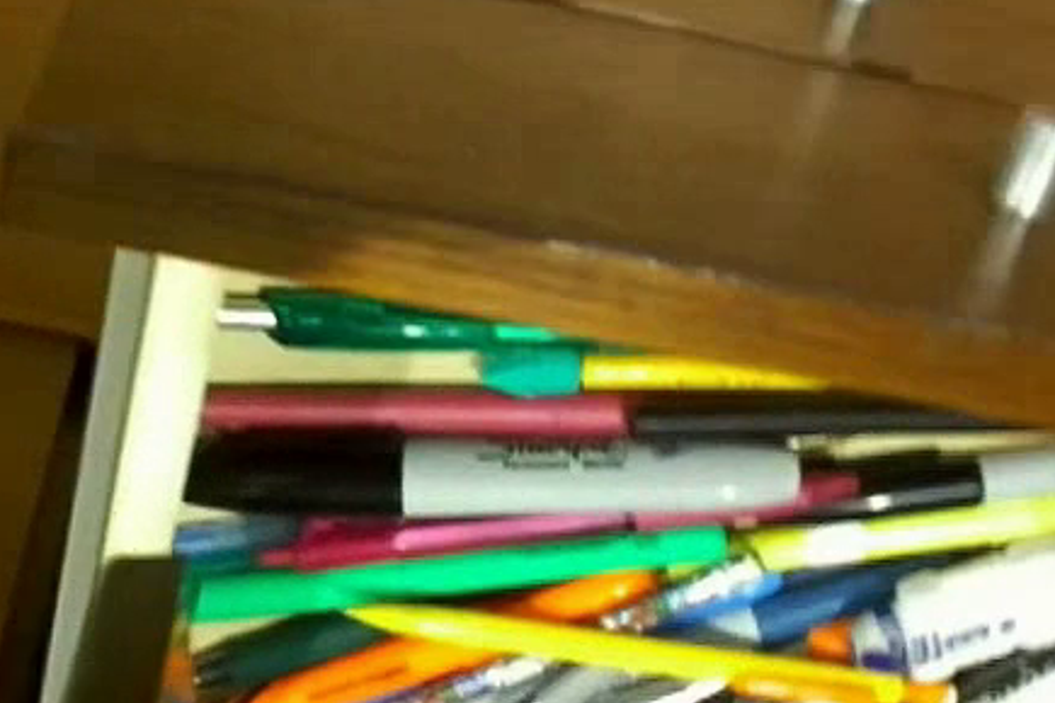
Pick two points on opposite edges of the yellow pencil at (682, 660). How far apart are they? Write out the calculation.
Real span: about 14.1 cm
Edge pixels: (353, 609), (942, 702)
Apparent span = sqrt((942 - 353)^2 + (702 - 609)^2) = 596 px
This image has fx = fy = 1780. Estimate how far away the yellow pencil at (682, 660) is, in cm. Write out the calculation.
Distance from the camera = focal length * real span / apparent span = 1780 * 14.1 / 596 = 42.1 cm
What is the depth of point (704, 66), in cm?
35.3
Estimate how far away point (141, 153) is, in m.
0.26
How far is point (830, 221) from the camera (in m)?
0.29
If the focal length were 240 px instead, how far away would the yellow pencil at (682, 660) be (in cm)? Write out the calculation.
Distance from the camera = focal length * real span / apparent span = 240 * 14.1 / 596 = 5.7 cm
